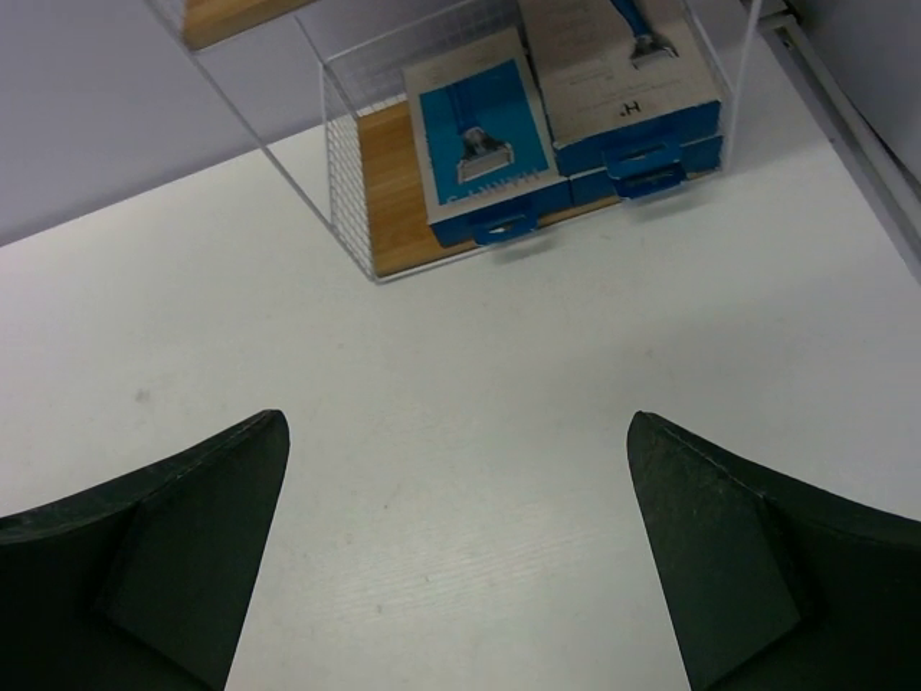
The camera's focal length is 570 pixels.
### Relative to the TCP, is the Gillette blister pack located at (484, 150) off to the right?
Yes

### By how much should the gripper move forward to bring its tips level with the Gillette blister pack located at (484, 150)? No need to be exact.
33cm

